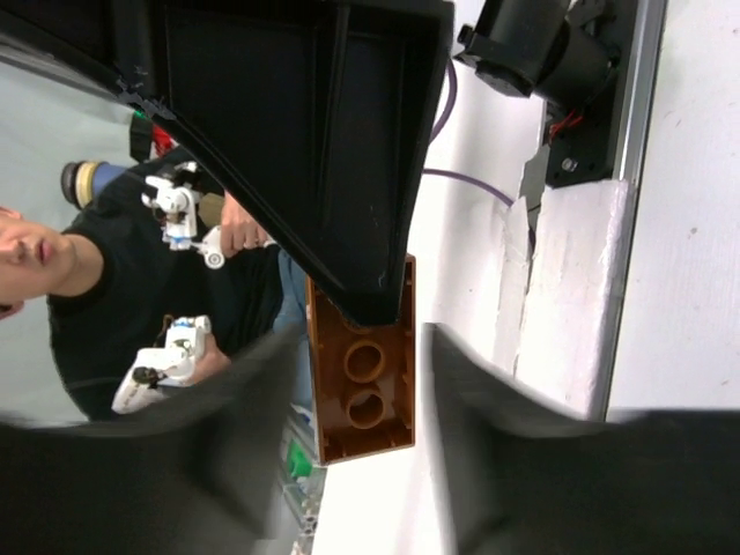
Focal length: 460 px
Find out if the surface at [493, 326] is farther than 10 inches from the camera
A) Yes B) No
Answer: A
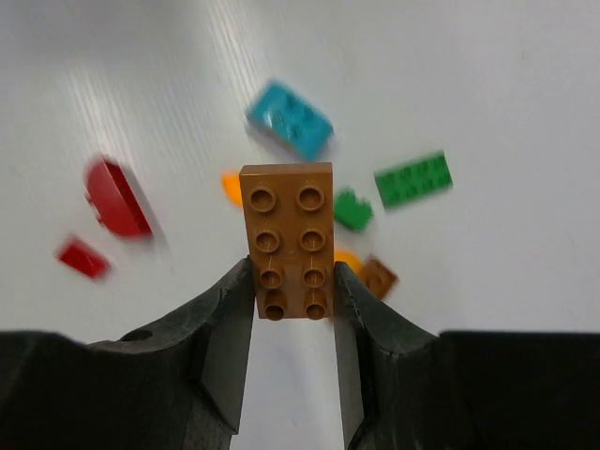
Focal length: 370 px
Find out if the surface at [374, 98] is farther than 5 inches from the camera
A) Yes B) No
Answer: A
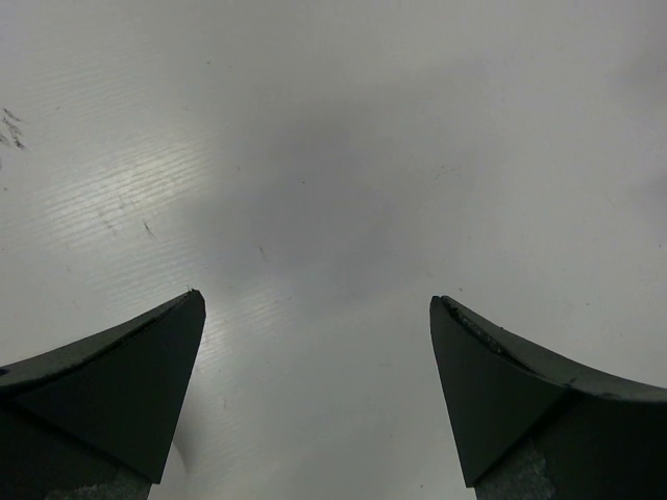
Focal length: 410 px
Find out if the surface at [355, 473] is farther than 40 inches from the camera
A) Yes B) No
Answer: B
